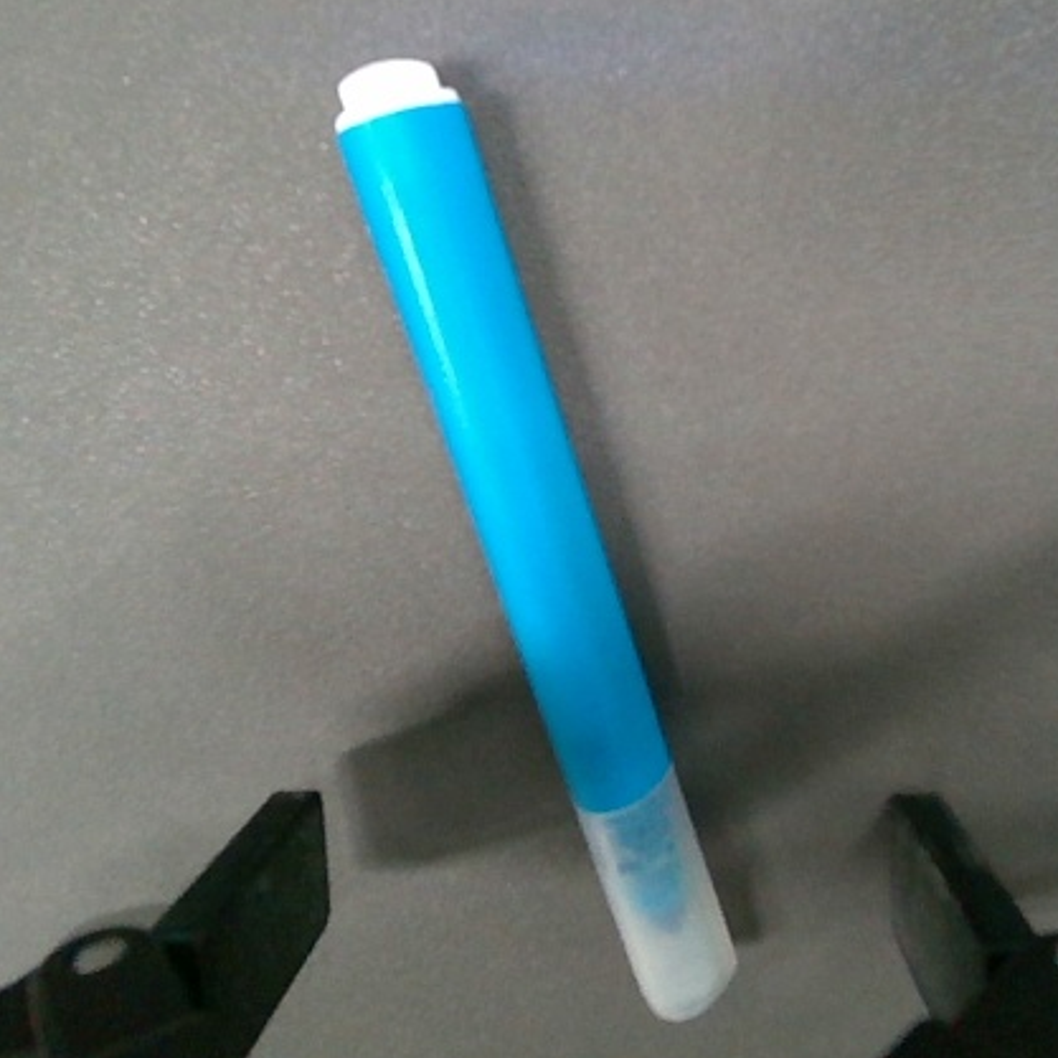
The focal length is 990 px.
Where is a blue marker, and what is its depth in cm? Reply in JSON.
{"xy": [402, 123], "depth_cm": 10.9}
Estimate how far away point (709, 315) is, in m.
0.13
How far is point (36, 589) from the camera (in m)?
0.15
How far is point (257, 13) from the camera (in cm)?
12.3
